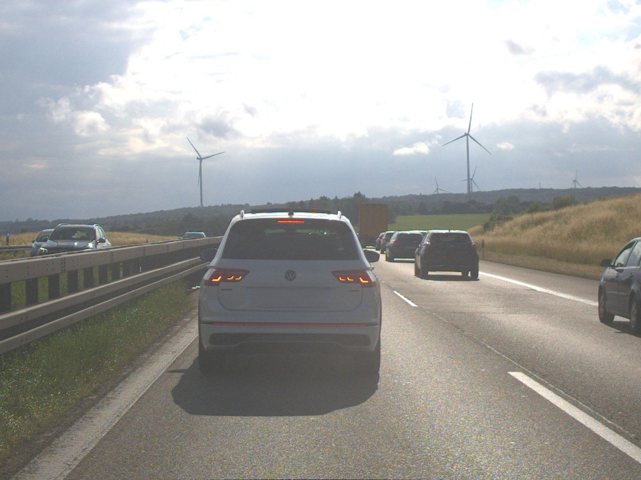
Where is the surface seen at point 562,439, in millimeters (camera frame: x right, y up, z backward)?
(1727, -1417, -9812)

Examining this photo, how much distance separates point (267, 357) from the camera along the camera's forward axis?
42.0 feet

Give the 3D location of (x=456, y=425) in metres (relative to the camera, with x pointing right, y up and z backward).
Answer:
(1.04, -1.41, -10.49)

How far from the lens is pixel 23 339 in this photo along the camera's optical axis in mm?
11670

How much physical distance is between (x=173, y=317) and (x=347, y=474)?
11.7 m

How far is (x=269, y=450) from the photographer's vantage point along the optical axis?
30.3 feet

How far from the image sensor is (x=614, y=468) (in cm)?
868

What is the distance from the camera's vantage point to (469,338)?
742 inches

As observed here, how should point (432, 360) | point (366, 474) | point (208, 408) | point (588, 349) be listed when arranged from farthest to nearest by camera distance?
point (588, 349) → point (432, 360) → point (208, 408) → point (366, 474)

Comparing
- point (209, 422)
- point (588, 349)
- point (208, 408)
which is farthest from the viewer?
point (588, 349)

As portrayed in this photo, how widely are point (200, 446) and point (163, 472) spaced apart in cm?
98

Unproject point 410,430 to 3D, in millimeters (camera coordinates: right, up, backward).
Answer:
(690, -1450, -10516)

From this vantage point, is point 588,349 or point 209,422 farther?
point 588,349

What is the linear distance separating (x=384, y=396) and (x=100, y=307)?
4.93 meters

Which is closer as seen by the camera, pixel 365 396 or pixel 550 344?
pixel 365 396

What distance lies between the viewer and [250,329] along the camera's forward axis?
1276 centimetres

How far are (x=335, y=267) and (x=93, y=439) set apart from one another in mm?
3720

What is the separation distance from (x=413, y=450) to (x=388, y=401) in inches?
116

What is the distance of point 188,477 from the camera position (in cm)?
829

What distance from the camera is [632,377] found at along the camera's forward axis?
46.7 feet

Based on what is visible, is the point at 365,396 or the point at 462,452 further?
the point at 365,396

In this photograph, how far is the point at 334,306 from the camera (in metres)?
12.7

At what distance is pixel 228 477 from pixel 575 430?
10.4 ft
